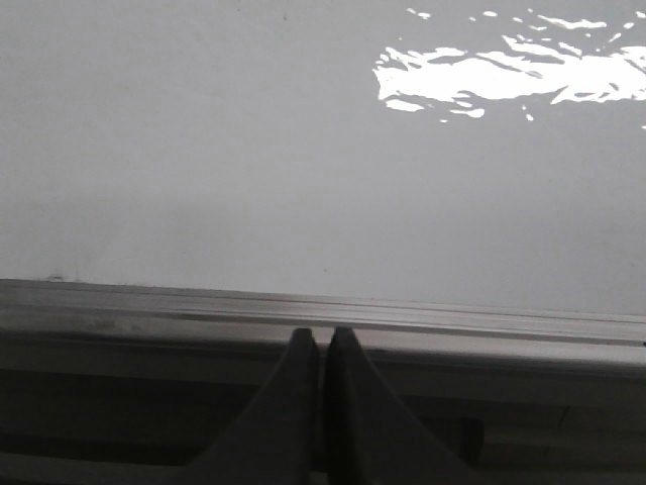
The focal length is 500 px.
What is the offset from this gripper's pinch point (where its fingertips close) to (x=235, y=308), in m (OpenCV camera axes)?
(-0.033, 0.000, 0.073)

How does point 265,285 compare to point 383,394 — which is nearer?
point 383,394

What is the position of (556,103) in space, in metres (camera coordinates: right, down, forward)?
(0.090, -0.046, 0.195)

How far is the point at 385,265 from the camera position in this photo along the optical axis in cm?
18.9

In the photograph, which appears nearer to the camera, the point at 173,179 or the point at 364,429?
the point at 364,429

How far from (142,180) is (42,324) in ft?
0.21

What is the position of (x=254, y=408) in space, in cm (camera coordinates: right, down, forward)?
(-1.1, 2.9, 7.9)

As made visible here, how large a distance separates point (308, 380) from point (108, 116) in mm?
160

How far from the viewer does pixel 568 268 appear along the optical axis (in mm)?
185

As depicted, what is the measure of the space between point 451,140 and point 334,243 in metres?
0.06

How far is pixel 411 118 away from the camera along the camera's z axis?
197 mm

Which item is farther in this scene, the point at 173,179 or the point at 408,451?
the point at 173,179

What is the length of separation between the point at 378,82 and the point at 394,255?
0.229ft

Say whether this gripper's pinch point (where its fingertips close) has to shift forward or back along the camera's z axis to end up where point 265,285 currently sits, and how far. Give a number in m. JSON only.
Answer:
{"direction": "forward", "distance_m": 0.074}

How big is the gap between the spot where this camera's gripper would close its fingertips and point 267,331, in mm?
73

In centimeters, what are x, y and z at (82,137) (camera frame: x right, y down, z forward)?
(-9.8, -3.4, 20.3)

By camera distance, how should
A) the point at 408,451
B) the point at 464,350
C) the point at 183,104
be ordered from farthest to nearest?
the point at 183,104
the point at 464,350
the point at 408,451

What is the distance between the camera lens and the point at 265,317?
0.19m

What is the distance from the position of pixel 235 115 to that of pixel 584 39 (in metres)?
0.14

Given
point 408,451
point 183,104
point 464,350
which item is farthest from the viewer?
point 183,104

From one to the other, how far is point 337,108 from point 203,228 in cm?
7.1

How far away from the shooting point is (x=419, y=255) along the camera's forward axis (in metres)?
0.19

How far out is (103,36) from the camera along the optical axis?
0.21 m

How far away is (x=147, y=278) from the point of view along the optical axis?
7.60 inches

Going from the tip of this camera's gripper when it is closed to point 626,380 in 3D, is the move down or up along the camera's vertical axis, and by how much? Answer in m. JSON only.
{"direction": "down", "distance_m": 0.021}

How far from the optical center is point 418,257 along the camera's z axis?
0.619 feet

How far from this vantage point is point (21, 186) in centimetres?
20.1
